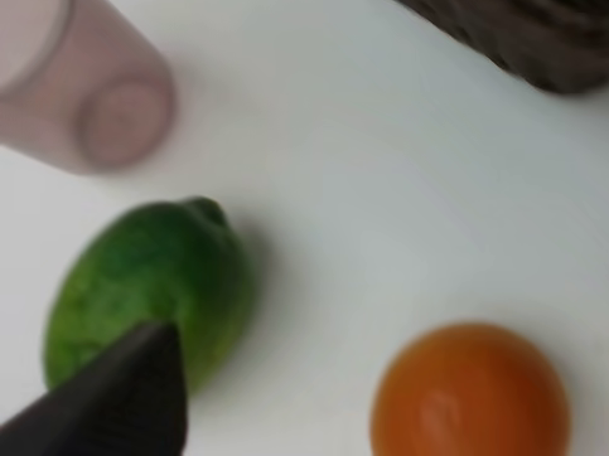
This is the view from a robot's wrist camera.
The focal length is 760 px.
Taking the cup @ (x=63, y=52) as the fixed target, in which direction, right or left, must the peach-like fruit @ (x=470, y=392) travel within the frame? -> left
Is the green fruit @ (x=139, y=287) more than 10cm from the gripper's fingertips in a straight line? (Y/N) -> Y
When the cup @ (x=63, y=52) is moved to the peach-like fruit @ (x=470, y=392), is the motion up or down in the image? -> down
